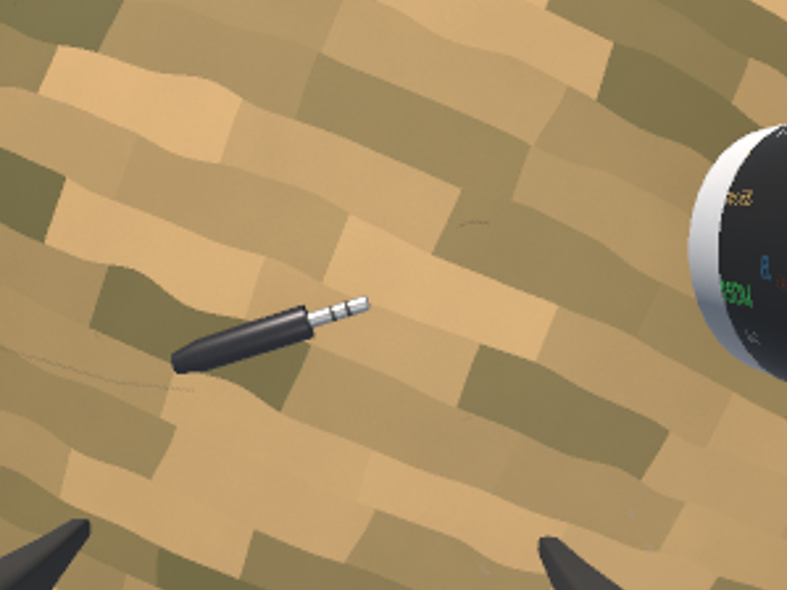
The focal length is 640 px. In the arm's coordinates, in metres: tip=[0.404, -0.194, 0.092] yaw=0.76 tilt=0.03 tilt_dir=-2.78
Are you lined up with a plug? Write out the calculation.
Plug: at (259, 335)
Where the gripper would land: (320, 496)
Error right in the picture ≈ -0.014 m
Error up in the picture ≈ 0.041 m
Picture right, in the arm's axes = (cos(yaw), sin(yaw)) = (cos(0.76), sin(0.76)) = (0.725, 0.689)
Picture up, in the arm's axes = (-sin(yaw), cos(yaw)) = (-0.689, 0.725)
Move = error right * picture right + error up * picture up = -0.014 * (0.725, 0.689) + 0.041 * (-0.689, 0.725) = (-0.038, 0.020) m
New position = tip + move = (0.404, -0.194) + (-0.038, 0.020) = (0.366, -0.174) m
Length of the move = sqrt((-0.038)^2 + 0.020^2) = 0.043 m
Lined up (within 0.02 m)? 0.043 >= 0.02, so no
